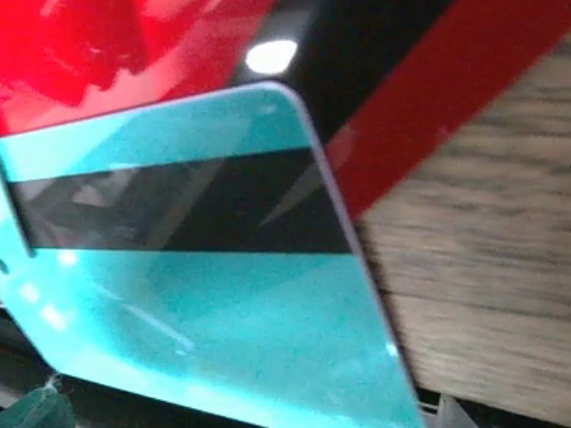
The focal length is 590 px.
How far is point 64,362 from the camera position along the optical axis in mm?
116

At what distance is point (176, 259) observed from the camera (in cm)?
7.5

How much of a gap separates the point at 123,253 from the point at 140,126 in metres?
0.024

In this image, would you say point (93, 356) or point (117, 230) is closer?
point (117, 230)

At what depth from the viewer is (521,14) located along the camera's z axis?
0.040 metres

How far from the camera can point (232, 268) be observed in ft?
0.234

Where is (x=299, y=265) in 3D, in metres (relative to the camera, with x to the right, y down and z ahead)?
(0.001, 0.006, 0.065)

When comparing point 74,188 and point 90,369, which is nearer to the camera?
point 74,188

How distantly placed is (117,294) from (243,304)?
2.4cm

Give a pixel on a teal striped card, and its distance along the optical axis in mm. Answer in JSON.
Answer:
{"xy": [206, 286], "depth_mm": 76}

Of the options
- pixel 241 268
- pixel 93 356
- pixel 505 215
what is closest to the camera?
pixel 505 215

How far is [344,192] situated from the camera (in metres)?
0.056

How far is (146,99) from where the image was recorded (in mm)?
61

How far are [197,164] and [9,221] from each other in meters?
0.043

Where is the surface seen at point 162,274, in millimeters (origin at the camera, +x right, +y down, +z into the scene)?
(-17, 8, 79)

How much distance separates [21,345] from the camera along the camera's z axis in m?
0.159

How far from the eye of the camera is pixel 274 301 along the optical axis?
0.235 ft

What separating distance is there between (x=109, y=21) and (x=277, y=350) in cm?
4.5
